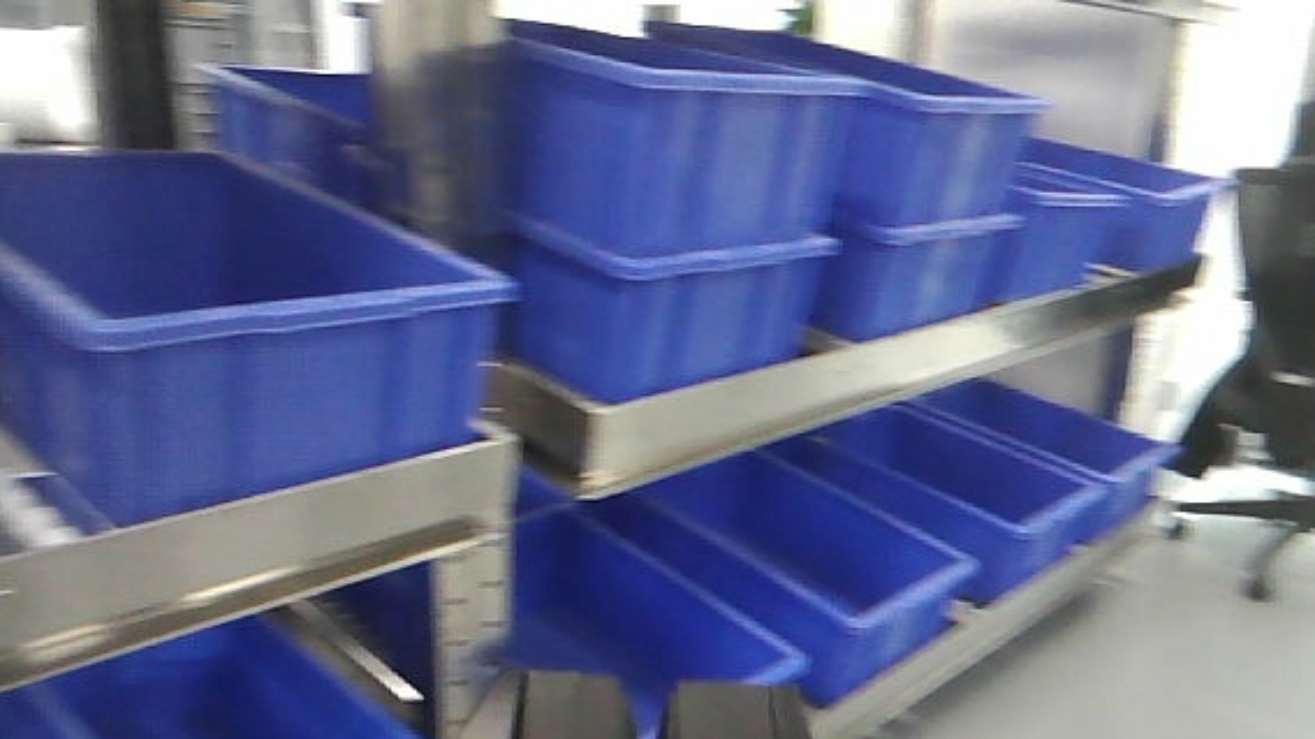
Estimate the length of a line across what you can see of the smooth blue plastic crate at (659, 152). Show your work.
True size ≈ 31.3 cm
Edge pixels: (510, 123), (832, 186)
Size in the image = √((832 − 510)² + (186 − 123)²) = 328 px
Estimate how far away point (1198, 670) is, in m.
2.619
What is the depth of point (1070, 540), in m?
2.361
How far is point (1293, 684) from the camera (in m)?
2.569
